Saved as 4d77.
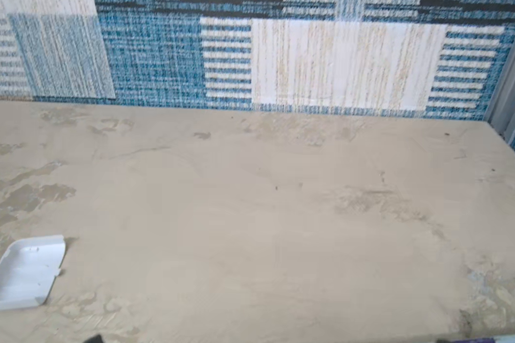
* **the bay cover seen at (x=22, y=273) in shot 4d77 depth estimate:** 24.1 centimeters
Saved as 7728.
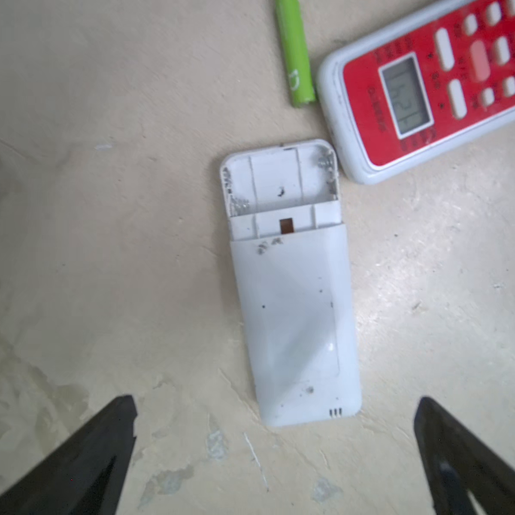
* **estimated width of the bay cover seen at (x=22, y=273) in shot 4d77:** 4.5 centimeters
